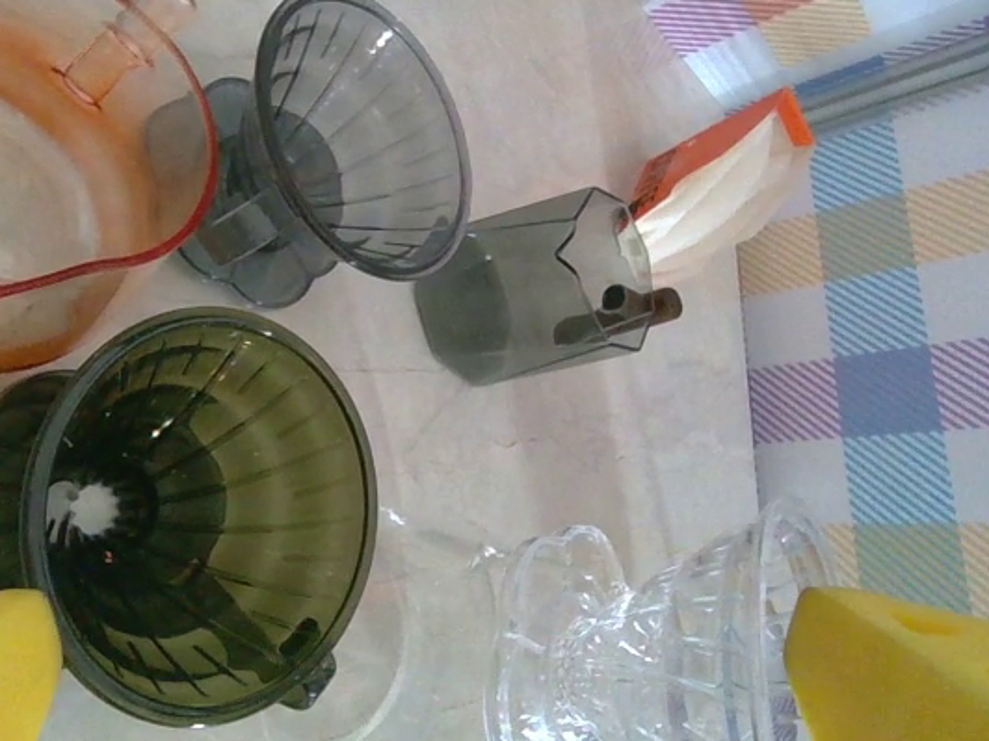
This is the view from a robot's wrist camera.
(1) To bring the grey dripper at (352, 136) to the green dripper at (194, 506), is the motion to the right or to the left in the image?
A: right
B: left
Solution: B
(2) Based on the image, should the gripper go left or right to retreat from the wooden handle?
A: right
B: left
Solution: B
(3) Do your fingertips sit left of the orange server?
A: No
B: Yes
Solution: A
